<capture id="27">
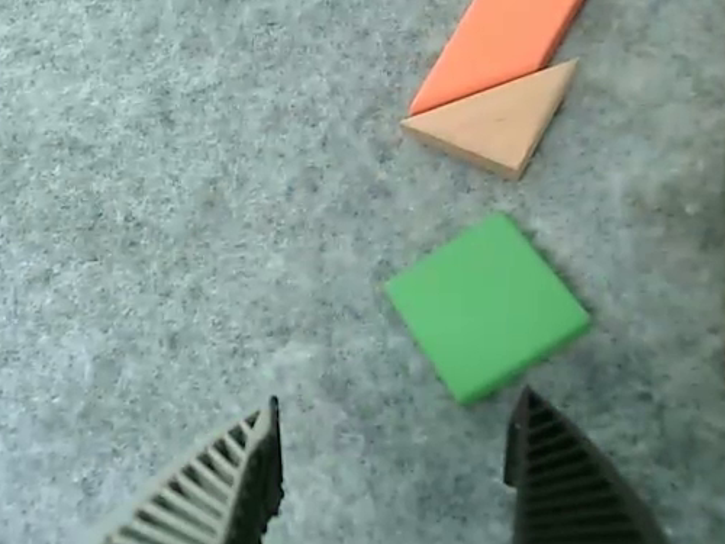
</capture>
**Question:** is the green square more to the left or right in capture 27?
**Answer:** right

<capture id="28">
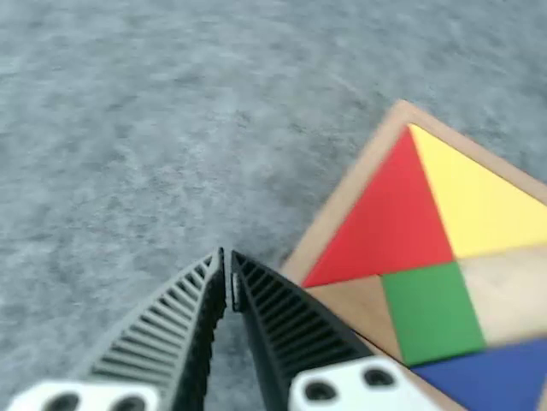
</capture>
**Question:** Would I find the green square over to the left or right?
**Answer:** right

